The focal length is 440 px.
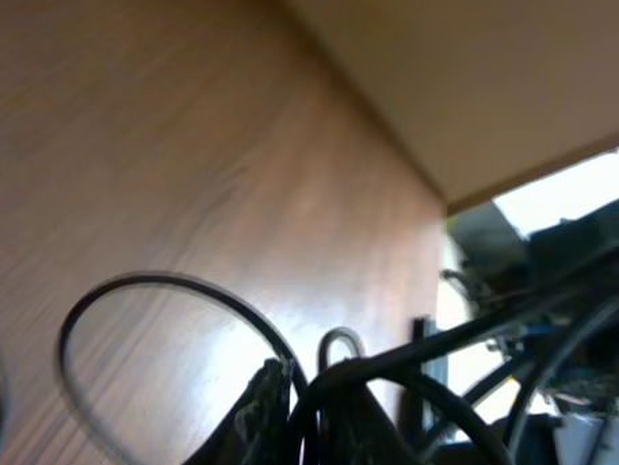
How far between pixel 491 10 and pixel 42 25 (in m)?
0.584

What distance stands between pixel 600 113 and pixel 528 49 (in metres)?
0.167

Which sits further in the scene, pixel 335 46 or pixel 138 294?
pixel 335 46

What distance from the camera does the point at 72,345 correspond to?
11.48 inches

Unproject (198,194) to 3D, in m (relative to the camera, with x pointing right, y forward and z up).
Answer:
(-0.105, 0.418, 0.036)

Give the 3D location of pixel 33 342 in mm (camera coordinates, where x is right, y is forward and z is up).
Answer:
(-172, 276, -68)

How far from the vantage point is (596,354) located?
0.103 m

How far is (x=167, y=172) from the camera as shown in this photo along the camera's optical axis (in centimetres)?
40.2

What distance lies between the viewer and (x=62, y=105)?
0.353 meters

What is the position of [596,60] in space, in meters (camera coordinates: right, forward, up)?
(0.436, 0.652, 0.261)

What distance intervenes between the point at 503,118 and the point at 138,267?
65.1 centimetres

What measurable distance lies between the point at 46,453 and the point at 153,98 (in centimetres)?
30.7

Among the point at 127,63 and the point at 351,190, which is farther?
the point at 351,190

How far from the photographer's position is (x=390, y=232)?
655mm

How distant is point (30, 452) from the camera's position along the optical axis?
254 millimetres

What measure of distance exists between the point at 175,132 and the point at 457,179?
0.589 meters

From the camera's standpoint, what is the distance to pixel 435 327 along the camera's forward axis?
0.620m

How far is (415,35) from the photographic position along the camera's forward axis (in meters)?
0.691

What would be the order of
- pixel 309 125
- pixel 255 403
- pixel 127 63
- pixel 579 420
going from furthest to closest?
pixel 309 125, pixel 127 63, pixel 579 420, pixel 255 403

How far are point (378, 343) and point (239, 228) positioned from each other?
0.226m

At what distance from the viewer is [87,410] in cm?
28.3

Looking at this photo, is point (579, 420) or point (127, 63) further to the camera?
point (127, 63)

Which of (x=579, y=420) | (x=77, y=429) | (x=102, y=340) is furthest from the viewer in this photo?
(x=579, y=420)
